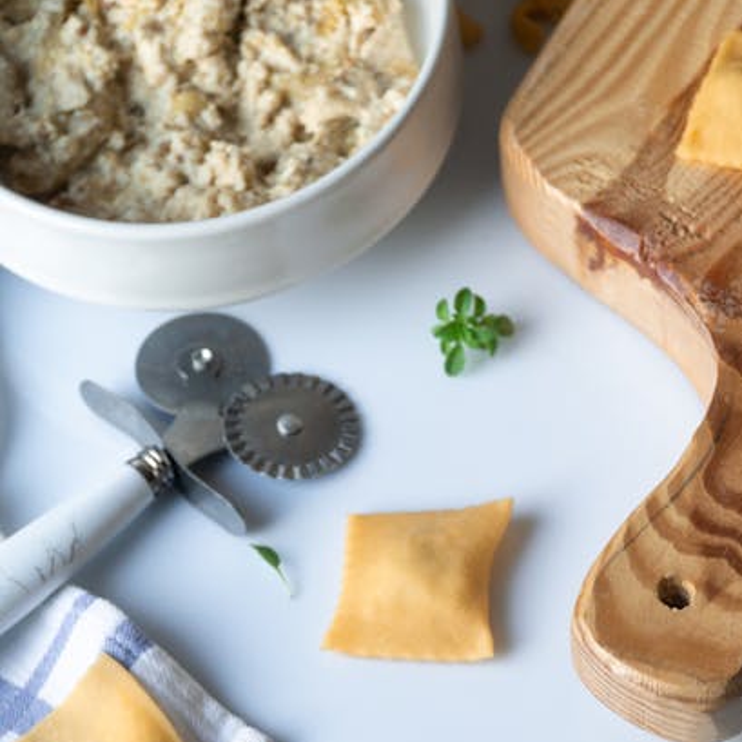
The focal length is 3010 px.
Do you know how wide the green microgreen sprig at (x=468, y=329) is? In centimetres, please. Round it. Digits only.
2

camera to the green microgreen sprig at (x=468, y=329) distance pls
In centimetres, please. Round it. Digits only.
85

